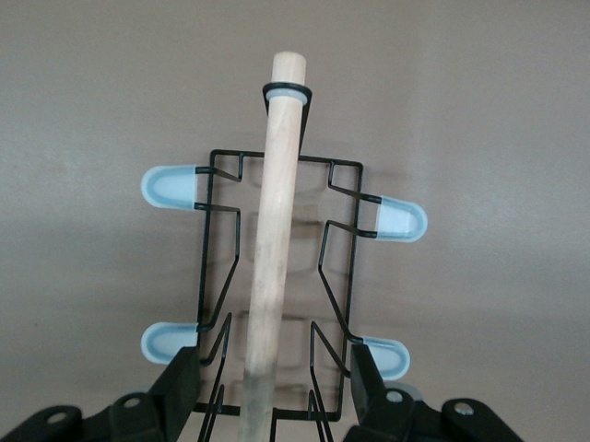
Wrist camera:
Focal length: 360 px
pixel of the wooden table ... Wooden table not visible.
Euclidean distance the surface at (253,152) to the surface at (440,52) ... 0.19 metres.
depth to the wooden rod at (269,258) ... 0.14 metres.
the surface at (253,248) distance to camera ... 0.31 metres.
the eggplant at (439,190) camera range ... Not in frame.
